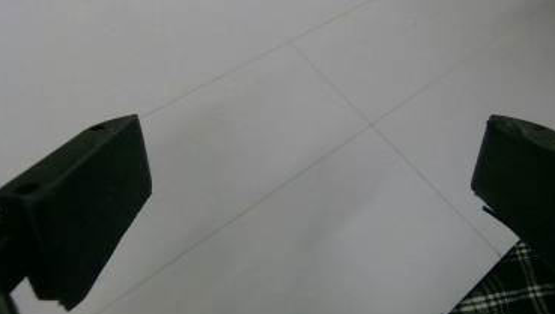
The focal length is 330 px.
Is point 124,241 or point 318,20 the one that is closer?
point 124,241

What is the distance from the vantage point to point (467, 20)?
10.44 inches

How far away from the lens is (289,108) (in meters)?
0.22

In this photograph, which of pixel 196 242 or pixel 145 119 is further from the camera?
pixel 145 119

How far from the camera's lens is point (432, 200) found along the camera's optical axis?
194 millimetres

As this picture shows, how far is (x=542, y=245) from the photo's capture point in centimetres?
7.1

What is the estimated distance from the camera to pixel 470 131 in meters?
0.22

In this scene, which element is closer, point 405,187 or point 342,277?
point 342,277

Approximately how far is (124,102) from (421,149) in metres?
0.20

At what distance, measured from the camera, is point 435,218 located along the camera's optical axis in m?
0.19

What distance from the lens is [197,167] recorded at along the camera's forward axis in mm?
202

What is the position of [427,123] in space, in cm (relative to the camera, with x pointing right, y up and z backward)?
(10.3, 2.3, -21.9)

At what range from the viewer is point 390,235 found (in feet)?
0.61

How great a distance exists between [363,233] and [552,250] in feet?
0.39

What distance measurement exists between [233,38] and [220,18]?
24mm

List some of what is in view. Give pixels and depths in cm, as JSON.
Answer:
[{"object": "plaid sleeve", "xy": [498, 304], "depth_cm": 16.8}]

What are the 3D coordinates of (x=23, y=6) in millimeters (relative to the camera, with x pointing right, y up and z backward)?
(-199, 118, -262)

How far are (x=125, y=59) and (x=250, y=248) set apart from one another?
16.6 cm
